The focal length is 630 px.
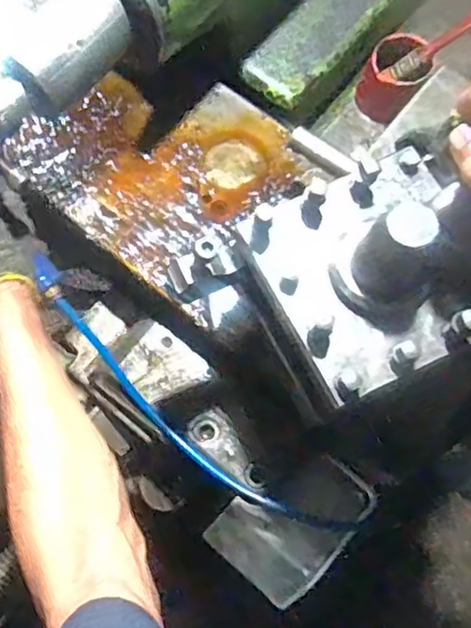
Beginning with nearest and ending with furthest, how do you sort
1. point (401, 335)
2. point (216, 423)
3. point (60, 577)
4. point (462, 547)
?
1. point (60, 577)
2. point (401, 335)
3. point (216, 423)
4. point (462, 547)

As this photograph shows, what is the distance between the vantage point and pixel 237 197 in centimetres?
61.5

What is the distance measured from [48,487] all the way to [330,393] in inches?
7.63

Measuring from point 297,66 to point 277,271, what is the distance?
34.8 cm

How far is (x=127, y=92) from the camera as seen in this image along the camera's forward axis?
645mm

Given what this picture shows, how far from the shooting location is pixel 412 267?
15.94 inches

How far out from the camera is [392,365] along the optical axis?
407mm

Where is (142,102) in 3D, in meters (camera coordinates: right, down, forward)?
(-0.096, -0.217, 0.642)

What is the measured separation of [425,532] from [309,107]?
1.003m

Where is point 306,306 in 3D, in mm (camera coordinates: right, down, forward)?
(44, -5, 415)

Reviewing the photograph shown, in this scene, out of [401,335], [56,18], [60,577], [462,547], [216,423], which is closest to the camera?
[60,577]

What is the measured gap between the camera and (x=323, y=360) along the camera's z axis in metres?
0.406

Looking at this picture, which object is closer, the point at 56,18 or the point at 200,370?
the point at 200,370

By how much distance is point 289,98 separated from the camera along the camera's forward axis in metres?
0.676

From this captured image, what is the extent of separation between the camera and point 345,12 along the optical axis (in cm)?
70.9

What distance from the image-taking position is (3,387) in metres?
0.452

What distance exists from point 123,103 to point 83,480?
397mm

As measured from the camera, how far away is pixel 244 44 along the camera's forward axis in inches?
27.34

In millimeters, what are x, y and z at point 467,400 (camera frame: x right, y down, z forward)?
(220, 84, 640)

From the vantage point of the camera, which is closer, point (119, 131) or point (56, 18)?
point (119, 131)

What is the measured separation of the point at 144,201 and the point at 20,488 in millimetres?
306

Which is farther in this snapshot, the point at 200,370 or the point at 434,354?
the point at 200,370

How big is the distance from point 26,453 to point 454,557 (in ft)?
3.817
